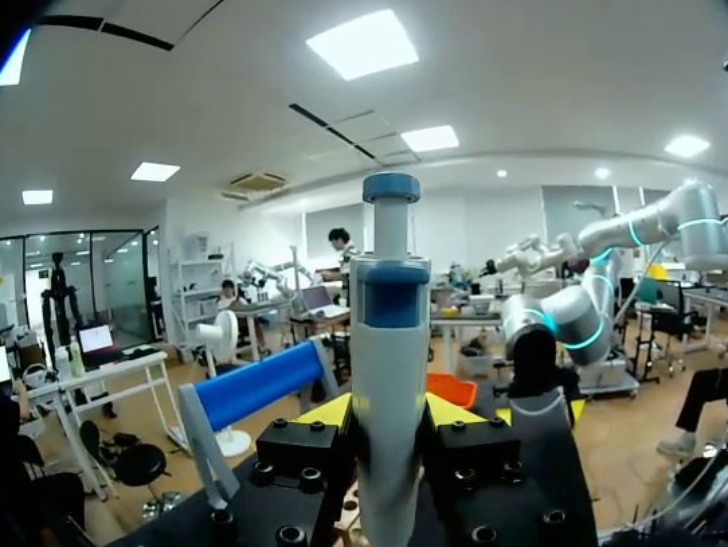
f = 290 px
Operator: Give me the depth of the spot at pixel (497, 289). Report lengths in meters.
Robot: 2.57 meters
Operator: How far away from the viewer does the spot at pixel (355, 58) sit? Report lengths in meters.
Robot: 1.54 meters
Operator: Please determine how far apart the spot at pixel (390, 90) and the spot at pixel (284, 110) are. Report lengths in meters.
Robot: 0.97 meters
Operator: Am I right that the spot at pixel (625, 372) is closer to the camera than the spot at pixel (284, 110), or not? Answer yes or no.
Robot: yes
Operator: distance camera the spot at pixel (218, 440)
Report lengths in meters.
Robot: 1.57 meters
